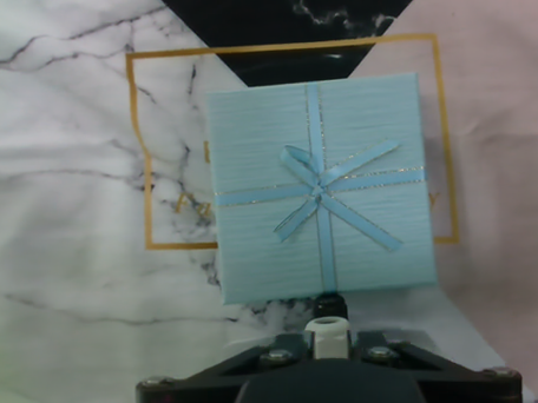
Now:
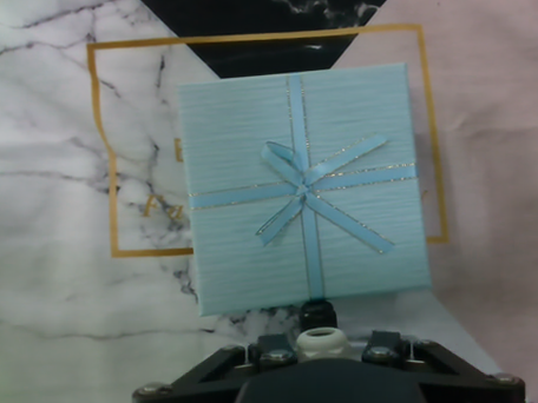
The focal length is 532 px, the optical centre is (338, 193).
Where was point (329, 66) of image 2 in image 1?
[347, 75]
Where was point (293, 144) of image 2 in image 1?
[310, 148]
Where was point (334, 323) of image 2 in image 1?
[344, 314]
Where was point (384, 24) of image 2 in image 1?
[399, 34]
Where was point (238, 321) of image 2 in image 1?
[259, 311]
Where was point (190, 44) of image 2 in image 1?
[219, 54]
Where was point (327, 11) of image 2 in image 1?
[346, 22]
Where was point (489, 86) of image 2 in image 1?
[499, 94]
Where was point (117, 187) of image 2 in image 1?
[151, 186]
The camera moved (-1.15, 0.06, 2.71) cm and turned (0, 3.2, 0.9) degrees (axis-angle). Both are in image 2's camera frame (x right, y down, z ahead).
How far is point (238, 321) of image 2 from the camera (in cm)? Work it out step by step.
In image 1: (259, 311)
Lens distortion: small
Corrected for the turn = (259, 311) rotated by (0, -3.2, -0.9) degrees = (230, 314)
Parallax in x = 230 - 238 = -8 px, too small to triangulate
Depth ≈ 41.1 cm
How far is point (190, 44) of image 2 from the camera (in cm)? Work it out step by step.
In image 1: (219, 54)
Lens distortion: small
Corrected for the turn = (219, 54) rotated by (0, -3.2, -0.9) degrees = (185, 54)
Parallax in y = 54 - 44 = 10 px
Pixels from centre = 54 - 193 = -139 px
Depth = (focal length × move down - pixels from centre × move ahead) / parallax = (532 × 0.06 - (-139) × 2.71) / 10 = (31.92 - (-376.69)) / 10 = 408.61 / 10 = 40.9 cm
